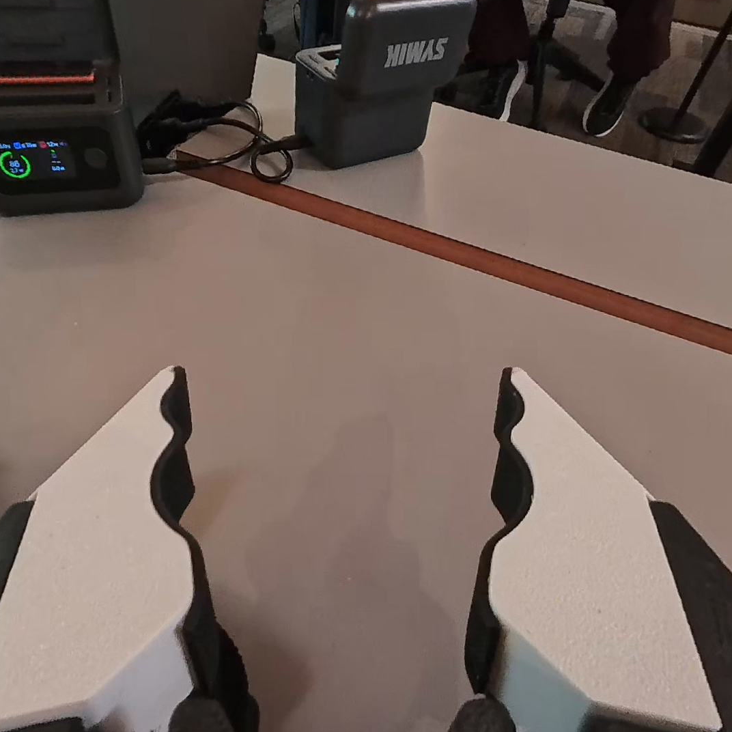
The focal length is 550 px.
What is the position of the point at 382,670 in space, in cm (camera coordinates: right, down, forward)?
(0.4, 8.8, 15.1)

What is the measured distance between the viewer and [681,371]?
0.25 metres

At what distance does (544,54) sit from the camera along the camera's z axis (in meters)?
2.05

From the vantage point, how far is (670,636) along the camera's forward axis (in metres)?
0.07

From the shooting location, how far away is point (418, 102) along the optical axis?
0.33 meters

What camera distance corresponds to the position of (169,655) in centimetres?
6.4

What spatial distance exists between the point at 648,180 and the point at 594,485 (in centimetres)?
34.0

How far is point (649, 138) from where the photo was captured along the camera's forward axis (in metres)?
2.14

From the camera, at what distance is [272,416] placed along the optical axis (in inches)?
8.22

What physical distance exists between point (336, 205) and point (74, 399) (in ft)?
0.58

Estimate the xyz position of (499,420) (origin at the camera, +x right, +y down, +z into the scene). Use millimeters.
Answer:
(31, 14, 129)

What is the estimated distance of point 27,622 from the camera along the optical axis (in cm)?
6.6

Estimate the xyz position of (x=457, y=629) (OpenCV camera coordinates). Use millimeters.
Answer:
(27, 81, 162)

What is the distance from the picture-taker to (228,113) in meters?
0.38
